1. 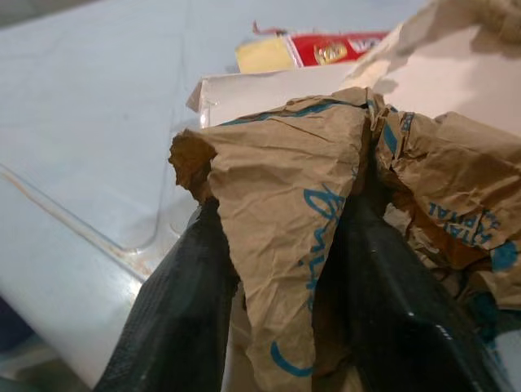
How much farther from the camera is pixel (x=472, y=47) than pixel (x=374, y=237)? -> 9.3 cm
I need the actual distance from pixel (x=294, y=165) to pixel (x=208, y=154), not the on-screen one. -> 2.2 cm
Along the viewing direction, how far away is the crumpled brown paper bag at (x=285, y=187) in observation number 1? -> 7.3 cm
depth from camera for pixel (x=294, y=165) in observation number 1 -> 7.6 cm
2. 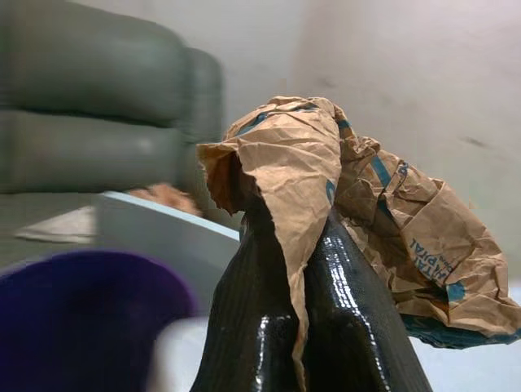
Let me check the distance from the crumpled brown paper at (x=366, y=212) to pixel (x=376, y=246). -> 1.2 cm
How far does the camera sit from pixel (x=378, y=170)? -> 12.0 cm
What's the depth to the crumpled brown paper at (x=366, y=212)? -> 12.0 cm
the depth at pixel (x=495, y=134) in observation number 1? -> 7.7 cm
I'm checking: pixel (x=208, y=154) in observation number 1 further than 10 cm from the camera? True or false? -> False
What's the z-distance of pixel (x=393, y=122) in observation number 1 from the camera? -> 9.3 cm
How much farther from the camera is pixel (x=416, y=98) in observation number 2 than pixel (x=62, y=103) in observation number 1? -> 69.1 cm
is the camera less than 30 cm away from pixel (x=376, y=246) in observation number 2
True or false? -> True
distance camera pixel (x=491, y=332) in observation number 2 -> 9.1 cm
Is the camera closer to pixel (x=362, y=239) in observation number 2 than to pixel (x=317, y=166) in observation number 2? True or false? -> False
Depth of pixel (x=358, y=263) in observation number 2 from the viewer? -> 6.5 cm
